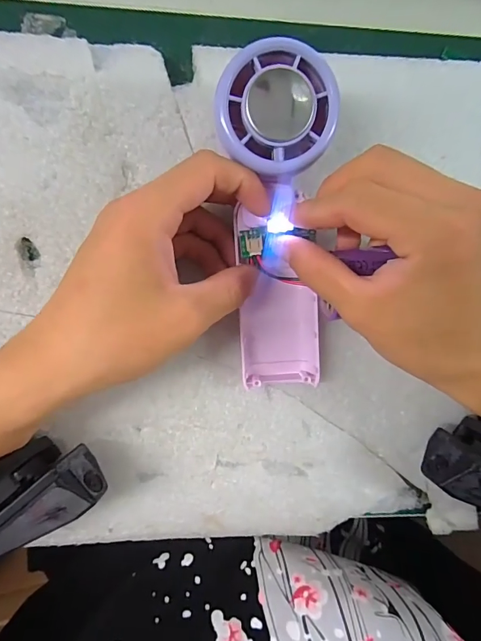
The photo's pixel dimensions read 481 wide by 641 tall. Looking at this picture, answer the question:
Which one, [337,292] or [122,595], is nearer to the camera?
[337,292]

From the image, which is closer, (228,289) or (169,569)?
(228,289)

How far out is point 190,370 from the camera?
0.760ft

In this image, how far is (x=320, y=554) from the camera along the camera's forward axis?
9.29 inches

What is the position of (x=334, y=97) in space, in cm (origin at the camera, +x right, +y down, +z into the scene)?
(4.2, -9.9, 17.8)

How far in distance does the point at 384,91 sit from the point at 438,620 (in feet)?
0.928

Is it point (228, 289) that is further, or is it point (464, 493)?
point (464, 493)

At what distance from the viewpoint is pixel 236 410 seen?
0.233 metres

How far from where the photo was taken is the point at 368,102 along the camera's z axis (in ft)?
0.767

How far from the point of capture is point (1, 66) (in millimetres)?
213

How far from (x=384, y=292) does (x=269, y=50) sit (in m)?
0.116

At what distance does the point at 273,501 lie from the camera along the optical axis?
0.769ft

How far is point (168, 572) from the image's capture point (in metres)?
0.229

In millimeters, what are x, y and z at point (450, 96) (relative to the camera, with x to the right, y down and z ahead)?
(124, -133, 236)

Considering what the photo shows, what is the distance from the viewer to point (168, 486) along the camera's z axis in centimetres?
23.0

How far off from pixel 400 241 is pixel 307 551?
0.190m

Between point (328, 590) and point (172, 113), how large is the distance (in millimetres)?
270

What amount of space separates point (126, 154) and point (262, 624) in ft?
0.861

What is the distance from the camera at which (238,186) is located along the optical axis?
181mm

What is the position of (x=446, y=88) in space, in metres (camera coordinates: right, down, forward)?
(0.122, -0.137, 0.236)
